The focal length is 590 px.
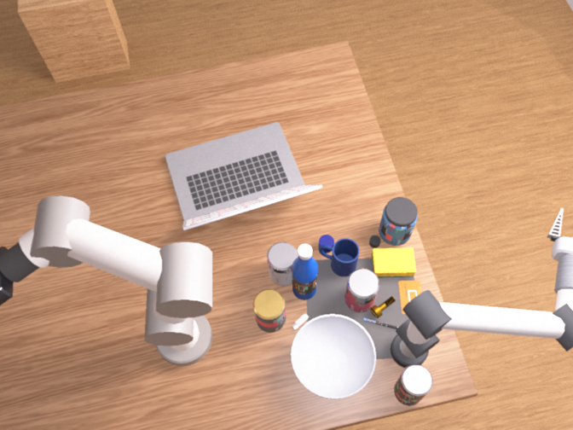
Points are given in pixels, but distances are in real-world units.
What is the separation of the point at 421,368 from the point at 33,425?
0.883 meters

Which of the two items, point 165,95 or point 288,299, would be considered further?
point 165,95

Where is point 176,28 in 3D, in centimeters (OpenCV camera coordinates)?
(-51.9, -87.5, 276.2)

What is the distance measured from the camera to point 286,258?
1.400 metres

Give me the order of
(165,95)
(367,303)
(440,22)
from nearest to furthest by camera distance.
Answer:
1. (367,303)
2. (165,95)
3. (440,22)

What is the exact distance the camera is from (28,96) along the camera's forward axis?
258.7 centimetres

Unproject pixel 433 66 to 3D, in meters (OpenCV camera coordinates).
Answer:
(0.652, -0.660, 2.620)

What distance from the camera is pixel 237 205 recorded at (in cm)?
155.9

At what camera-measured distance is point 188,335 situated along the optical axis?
122.1 cm

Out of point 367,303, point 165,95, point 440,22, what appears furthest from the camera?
point 440,22

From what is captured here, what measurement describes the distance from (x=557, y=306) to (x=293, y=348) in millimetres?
560

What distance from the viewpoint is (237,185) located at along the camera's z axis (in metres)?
1.613

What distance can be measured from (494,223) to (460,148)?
35.8 cm

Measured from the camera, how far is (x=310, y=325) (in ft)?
4.504

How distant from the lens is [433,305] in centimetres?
111.9

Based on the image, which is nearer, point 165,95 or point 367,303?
point 367,303

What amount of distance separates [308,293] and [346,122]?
1.832ft

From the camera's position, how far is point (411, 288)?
1.474 m

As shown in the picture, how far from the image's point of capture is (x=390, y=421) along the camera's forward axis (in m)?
1.917

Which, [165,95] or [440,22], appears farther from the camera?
[440,22]

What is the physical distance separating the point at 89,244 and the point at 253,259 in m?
0.496

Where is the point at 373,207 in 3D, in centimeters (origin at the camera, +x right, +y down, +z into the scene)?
(23.3, -1.9, 158.6)

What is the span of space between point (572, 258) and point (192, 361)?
2.808 feet
